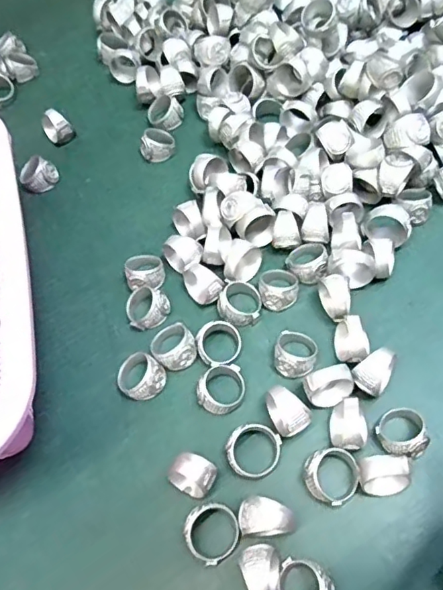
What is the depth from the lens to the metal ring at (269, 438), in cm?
26.9
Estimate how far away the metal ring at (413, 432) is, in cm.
26.7
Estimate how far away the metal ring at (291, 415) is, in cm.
27.3
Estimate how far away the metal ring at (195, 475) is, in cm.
26.3
